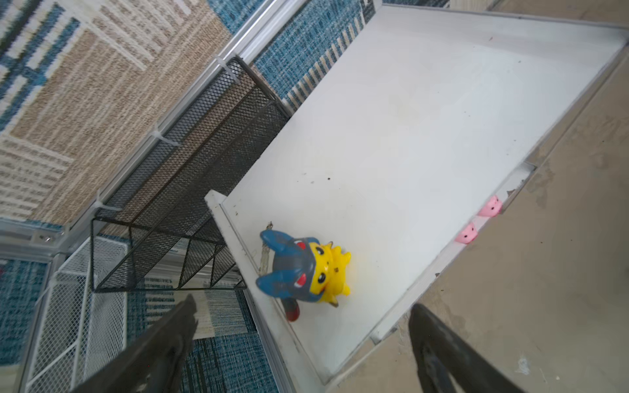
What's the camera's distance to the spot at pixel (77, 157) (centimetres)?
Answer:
about 31.4cm
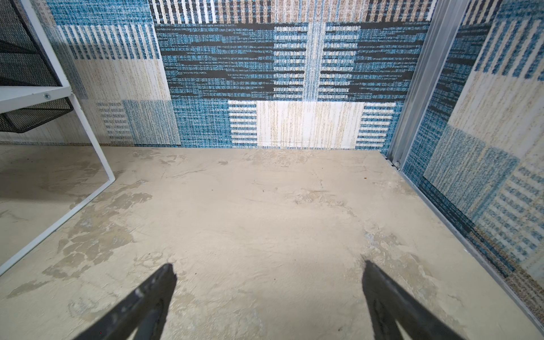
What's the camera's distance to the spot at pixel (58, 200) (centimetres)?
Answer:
about 32.9cm
